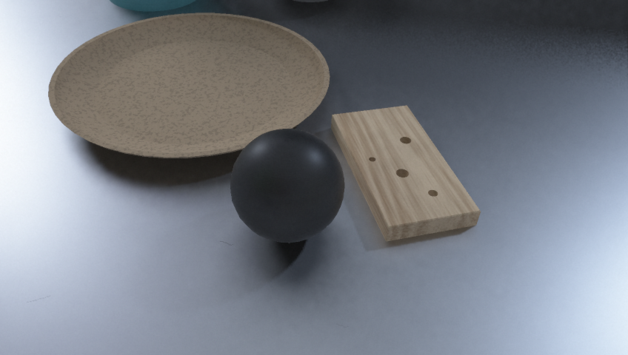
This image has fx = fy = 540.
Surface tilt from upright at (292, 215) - 13°
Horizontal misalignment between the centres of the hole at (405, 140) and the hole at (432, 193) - 4.8 centimeters
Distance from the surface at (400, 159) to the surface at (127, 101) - 18.7 centimeters
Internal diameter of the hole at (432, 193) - 0.5 centimeters
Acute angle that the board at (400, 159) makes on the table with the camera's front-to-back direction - 17°
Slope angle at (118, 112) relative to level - 0°
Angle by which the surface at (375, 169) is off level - 0°
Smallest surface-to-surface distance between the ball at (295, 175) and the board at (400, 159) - 2.2 centimeters
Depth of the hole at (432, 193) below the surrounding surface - 0.3 centimeters
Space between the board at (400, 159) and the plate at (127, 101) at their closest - 1.0 centimeters
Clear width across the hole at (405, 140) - 0.7 centimeters
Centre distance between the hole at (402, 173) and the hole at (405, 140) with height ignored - 3.2 centimeters
